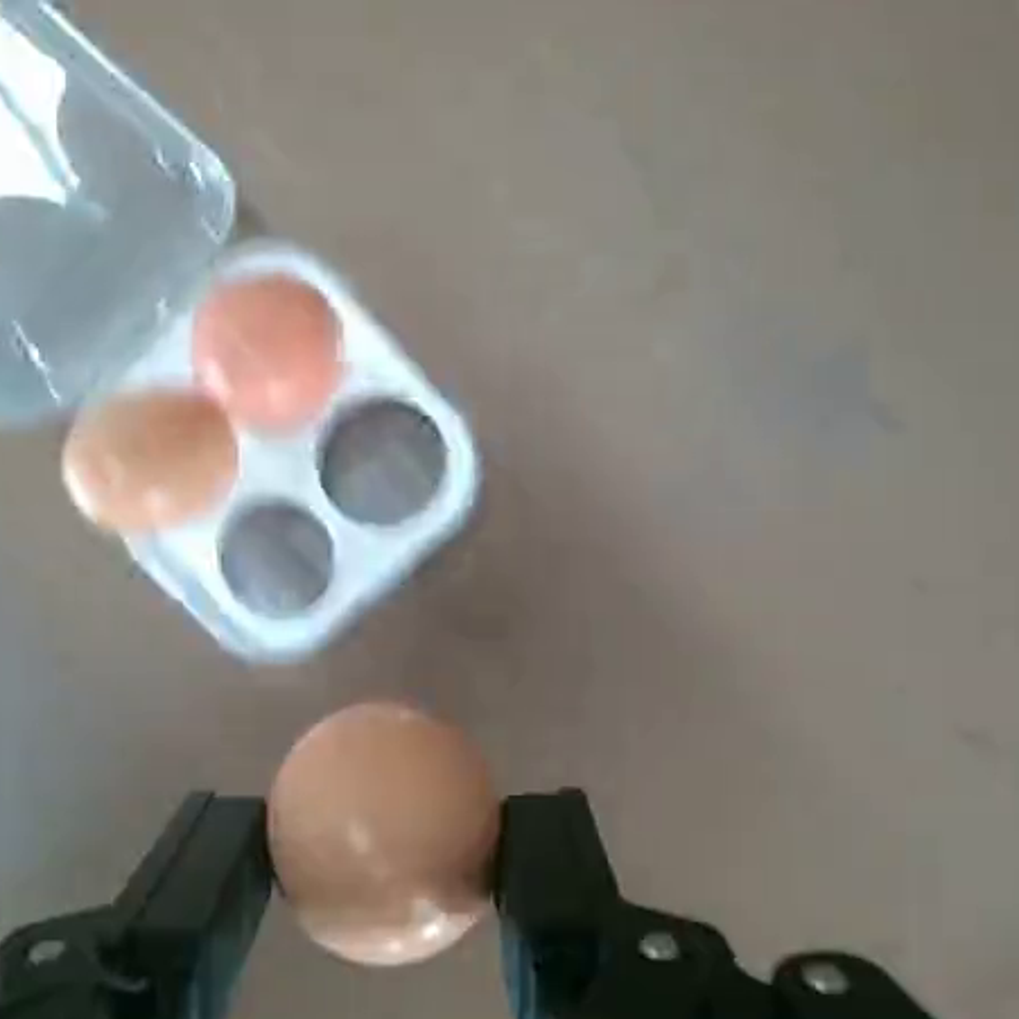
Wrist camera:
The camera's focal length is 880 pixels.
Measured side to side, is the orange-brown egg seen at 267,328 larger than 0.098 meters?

Nope.

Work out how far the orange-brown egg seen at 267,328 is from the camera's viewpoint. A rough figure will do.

The orange-brown egg seen at 267,328 sits about 0.24 meters away.

